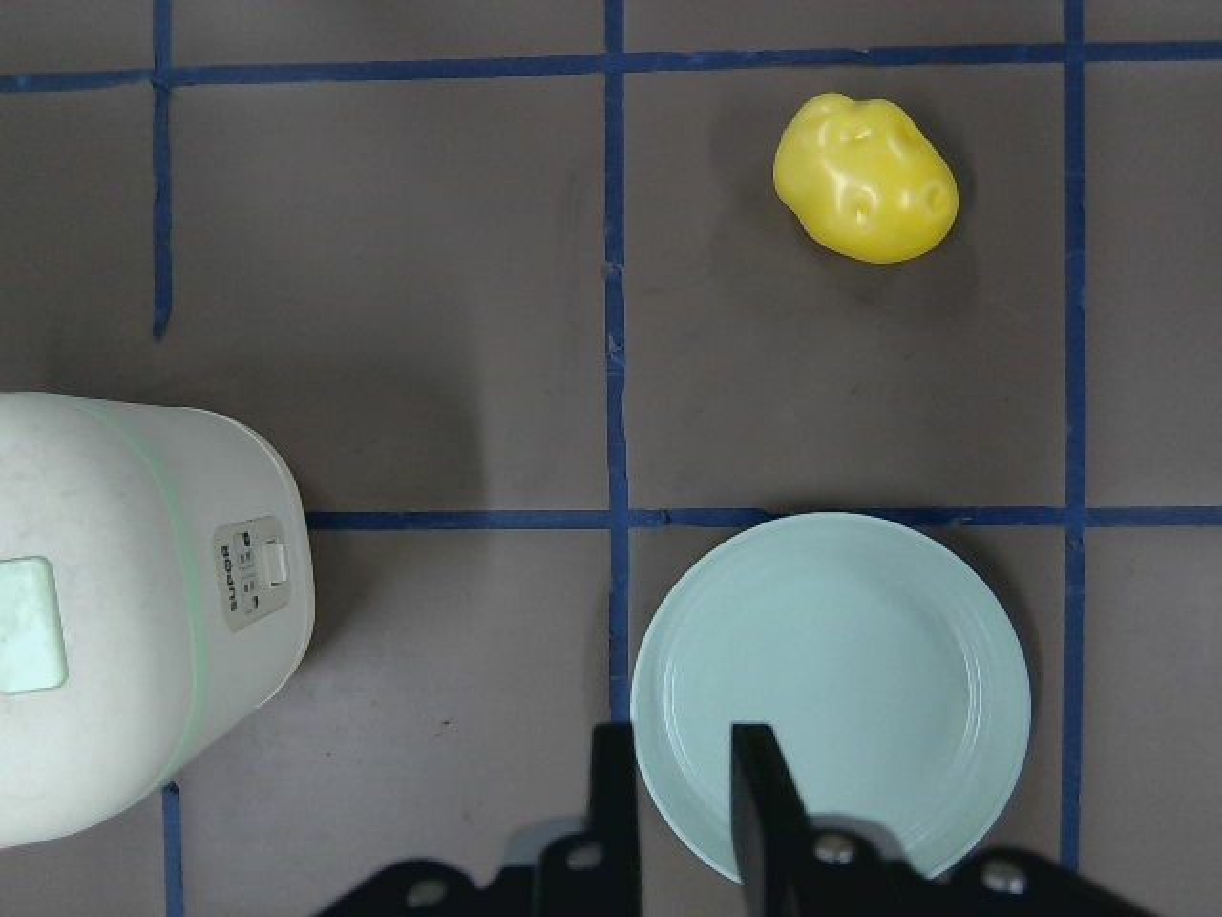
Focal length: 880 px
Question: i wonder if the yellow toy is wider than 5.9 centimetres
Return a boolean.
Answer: true

